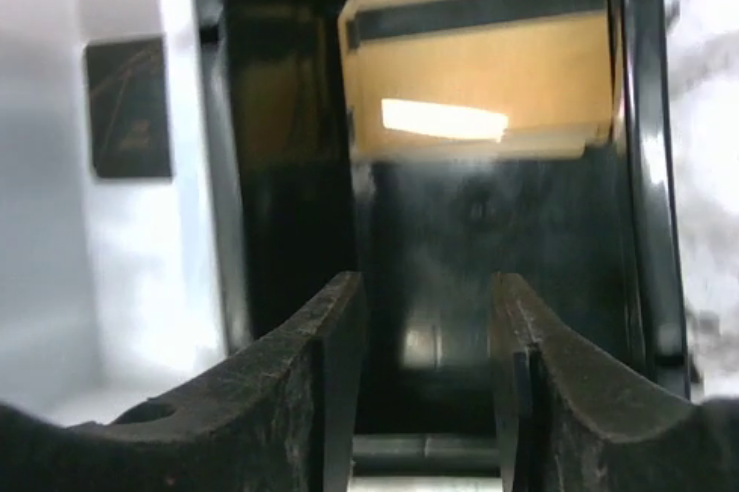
What forward advance puts the fingertips level with the black tray at x=649, y=141? (Unit: meters)
=> 0.027
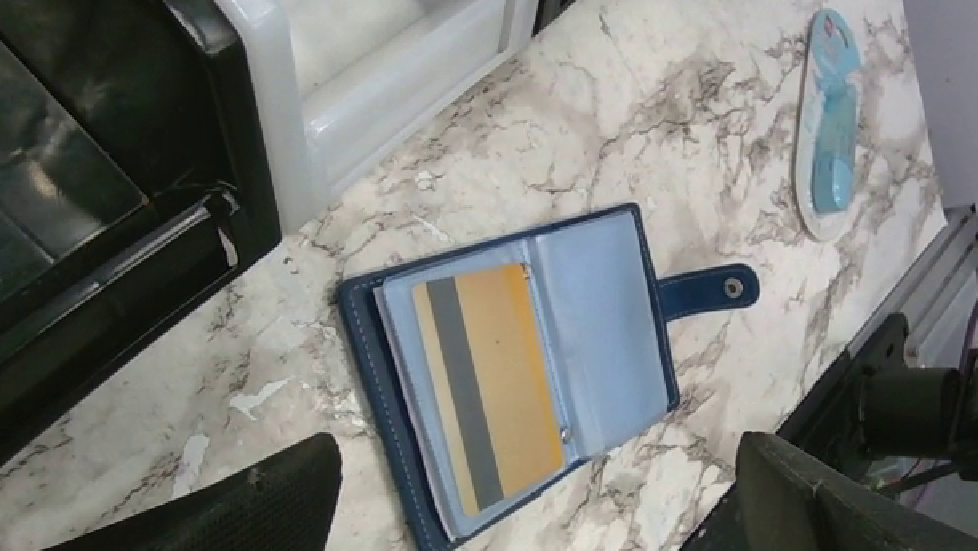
What forward advance puts the fingertips level with the card holder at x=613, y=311? (Unit: meters)
=> 0.134
